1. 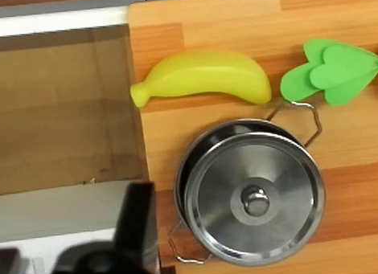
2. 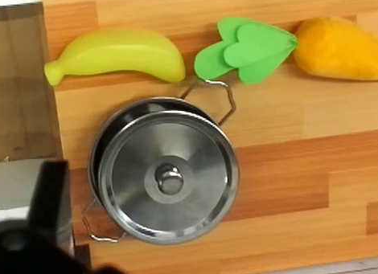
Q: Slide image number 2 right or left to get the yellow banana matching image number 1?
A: right
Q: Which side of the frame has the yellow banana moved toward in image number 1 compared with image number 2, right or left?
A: right
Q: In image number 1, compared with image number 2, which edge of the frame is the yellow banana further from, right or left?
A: left
